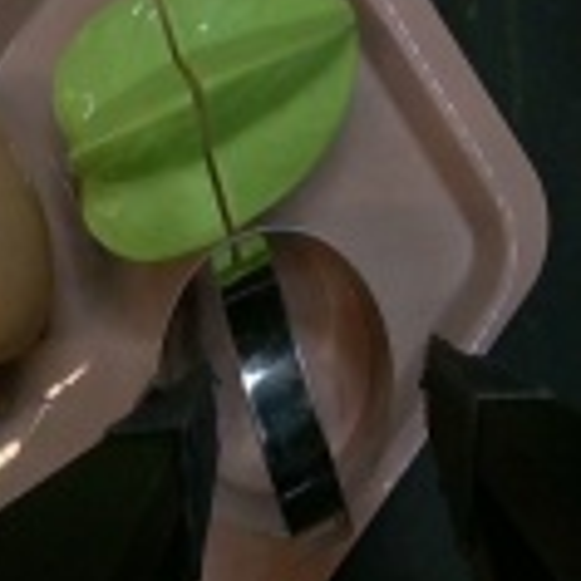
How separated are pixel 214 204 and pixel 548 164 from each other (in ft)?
0.32

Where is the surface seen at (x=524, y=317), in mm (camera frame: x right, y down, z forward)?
(67, 6, 222)

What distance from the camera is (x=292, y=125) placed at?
8.06 inches

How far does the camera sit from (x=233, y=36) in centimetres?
19.9

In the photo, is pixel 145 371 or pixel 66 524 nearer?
pixel 66 524

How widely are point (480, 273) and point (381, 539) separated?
63mm

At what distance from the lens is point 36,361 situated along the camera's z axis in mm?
216

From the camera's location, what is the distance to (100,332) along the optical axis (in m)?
0.22

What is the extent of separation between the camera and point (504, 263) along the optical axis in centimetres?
21.2

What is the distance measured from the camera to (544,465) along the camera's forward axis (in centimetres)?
10.0

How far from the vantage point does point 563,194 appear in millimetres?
223

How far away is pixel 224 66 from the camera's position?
0.20 m

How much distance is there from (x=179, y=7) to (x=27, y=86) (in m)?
0.05

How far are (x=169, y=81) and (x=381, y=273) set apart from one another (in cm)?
7.2

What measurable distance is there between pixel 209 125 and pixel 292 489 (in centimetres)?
7.4

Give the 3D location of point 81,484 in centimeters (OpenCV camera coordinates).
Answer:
(-2.7, 1.9, 9.8)

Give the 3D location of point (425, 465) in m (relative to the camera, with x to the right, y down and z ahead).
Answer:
(0.038, 0.037, 0.220)

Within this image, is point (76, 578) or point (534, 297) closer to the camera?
point (76, 578)

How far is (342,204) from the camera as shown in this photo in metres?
0.22

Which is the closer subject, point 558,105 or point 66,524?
point 66,524

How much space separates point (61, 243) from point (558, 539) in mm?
158
